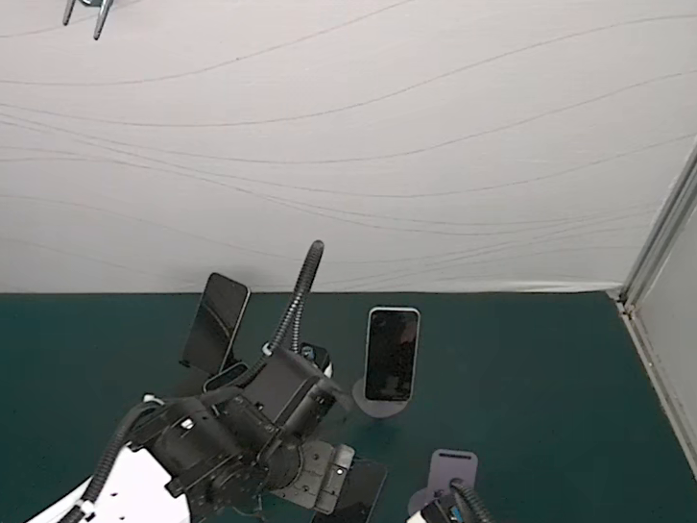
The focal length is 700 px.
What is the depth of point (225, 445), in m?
0.506
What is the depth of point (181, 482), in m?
0.482
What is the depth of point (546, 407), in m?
1.092
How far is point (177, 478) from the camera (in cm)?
48.4
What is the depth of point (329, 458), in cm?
65.9
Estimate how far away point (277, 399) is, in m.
0.549
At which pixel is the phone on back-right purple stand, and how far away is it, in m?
(392, 366), 1.033 m
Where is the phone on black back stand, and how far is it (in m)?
(215, 312), 1.387 m
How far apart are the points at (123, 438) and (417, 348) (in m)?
0.604
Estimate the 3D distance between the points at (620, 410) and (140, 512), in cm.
87.4
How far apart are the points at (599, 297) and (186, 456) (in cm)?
101.7
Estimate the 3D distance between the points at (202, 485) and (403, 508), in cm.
56.6
